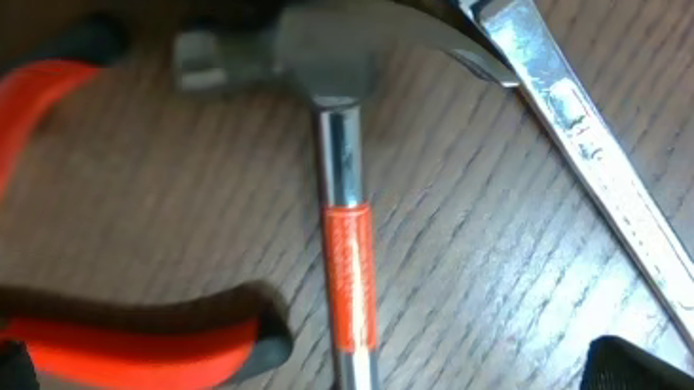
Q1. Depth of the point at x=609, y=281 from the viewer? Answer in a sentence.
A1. It's 15.3 centimeters away.

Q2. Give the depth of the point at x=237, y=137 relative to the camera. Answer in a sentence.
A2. The point at x=237, y=137 sits about 13.6 centimeters away.

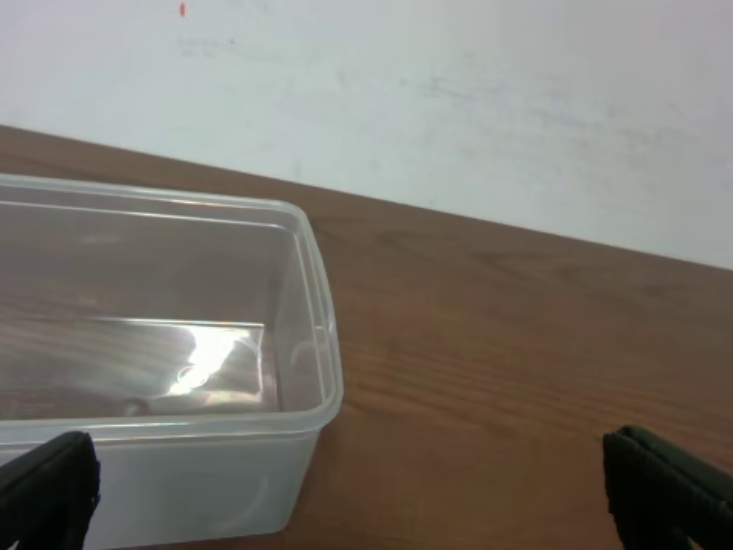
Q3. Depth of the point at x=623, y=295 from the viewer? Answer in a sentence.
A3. It's 53.8 centimeters away.

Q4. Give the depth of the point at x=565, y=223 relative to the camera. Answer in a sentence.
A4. The point at x=565, y=223 sits about 62.0 centimeters away.

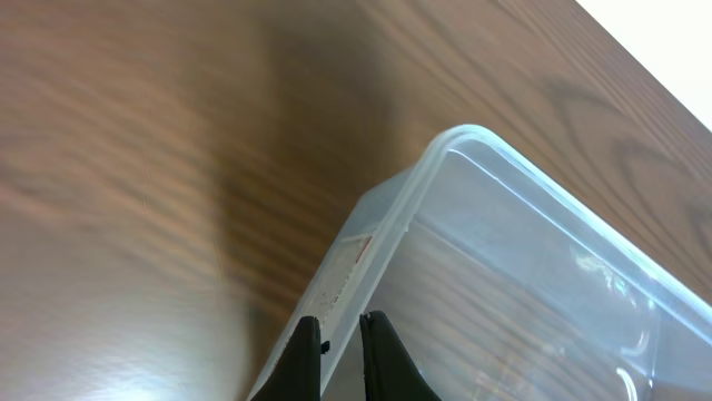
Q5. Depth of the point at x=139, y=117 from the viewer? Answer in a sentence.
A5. It's 18.5 centimeters away.

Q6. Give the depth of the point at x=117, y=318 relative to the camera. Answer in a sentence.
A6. The point at x=117, y=318 sits about 17.1 centimeters away.

